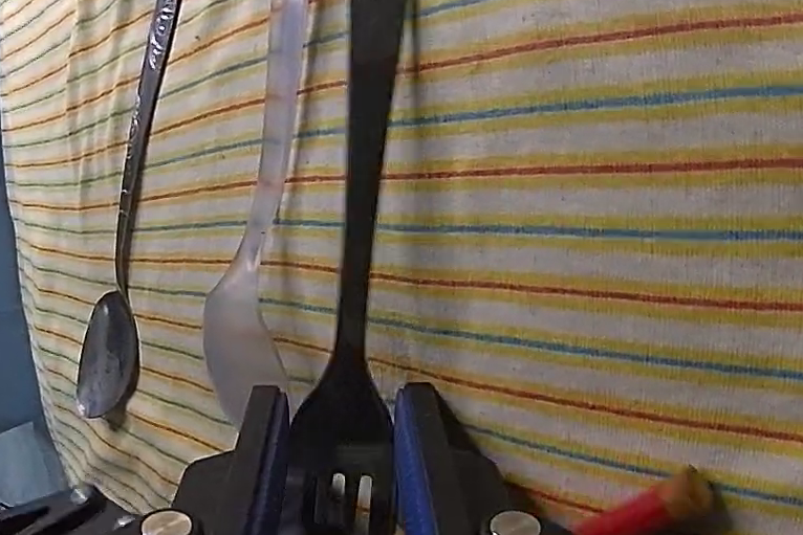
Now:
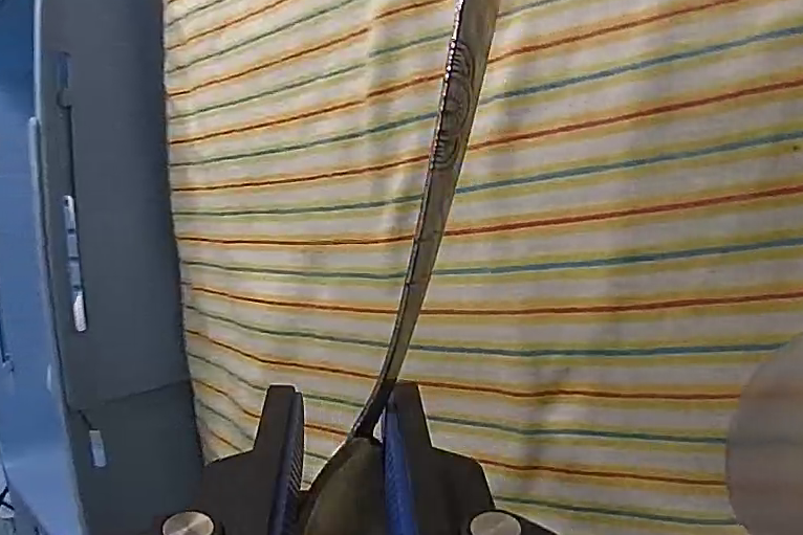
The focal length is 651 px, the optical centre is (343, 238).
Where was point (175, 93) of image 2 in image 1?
[2, 94]
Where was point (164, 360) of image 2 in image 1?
[5, 291]
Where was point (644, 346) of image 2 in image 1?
[173, 288]
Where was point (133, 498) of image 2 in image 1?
out of view
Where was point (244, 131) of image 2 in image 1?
[29, 127]
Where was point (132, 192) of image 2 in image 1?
out of view
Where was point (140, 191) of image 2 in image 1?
out of view
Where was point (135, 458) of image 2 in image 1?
out of view
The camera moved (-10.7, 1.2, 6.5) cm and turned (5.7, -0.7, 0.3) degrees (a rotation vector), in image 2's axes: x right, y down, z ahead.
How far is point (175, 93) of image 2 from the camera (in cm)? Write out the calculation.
In image 1: (2, 94)
Lens distortion: too large to triangulate
Depth ≈ 23.4 cm
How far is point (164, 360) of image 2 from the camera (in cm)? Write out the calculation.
In image 1: (5, 291)
Lens distortion: too large to triangulate
Depth ≈ 25.0 cm
